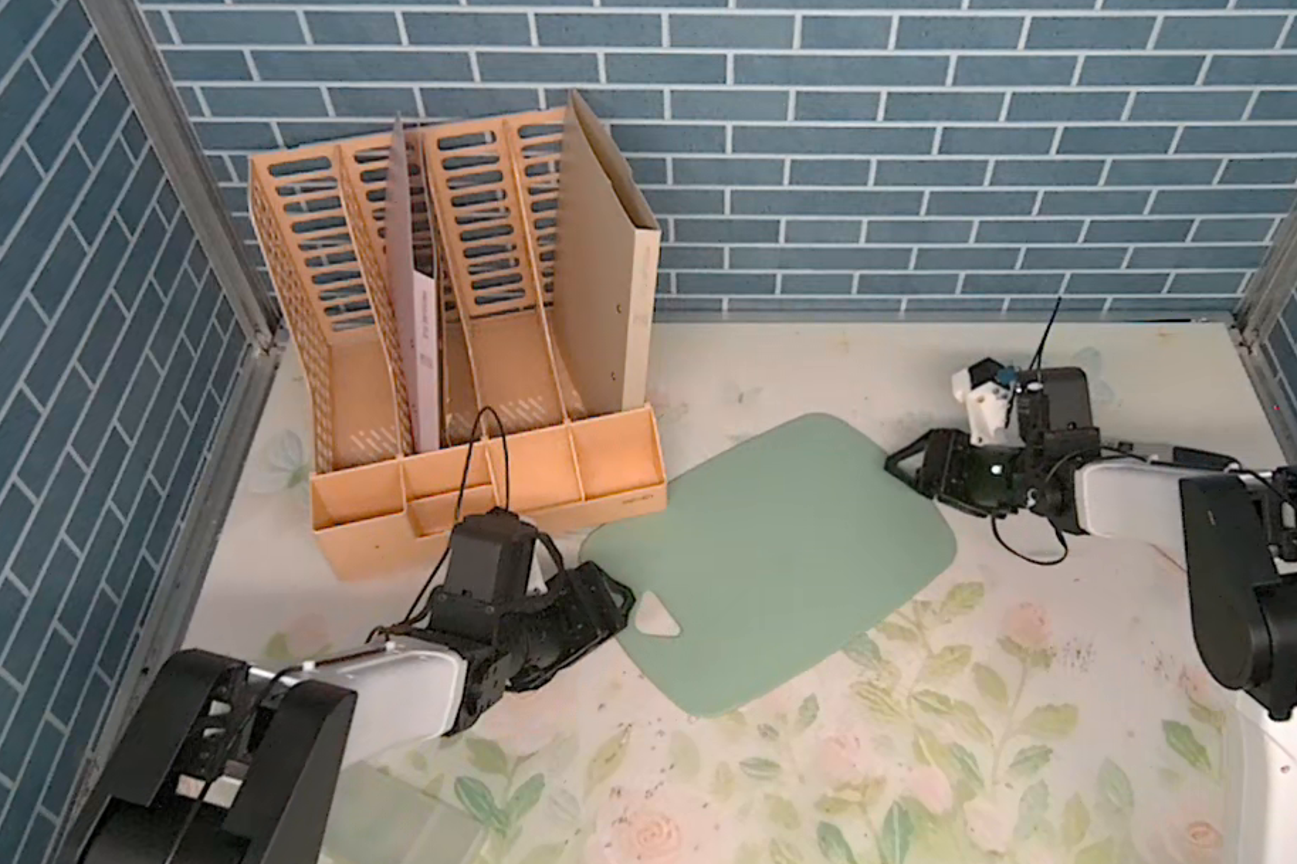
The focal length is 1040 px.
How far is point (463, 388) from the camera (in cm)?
106.0
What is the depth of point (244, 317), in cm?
123.7
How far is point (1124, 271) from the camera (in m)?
1.224
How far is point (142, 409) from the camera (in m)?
1.032
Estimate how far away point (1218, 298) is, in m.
1.264
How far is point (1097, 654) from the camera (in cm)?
96.4
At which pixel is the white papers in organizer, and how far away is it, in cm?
(415, 309), 87.2 cm
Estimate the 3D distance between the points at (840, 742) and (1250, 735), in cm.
37.8
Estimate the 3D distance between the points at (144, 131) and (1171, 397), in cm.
111.9
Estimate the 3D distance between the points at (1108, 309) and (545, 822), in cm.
87.7
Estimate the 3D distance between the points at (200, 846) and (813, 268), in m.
0.915
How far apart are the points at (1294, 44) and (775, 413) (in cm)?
62.6
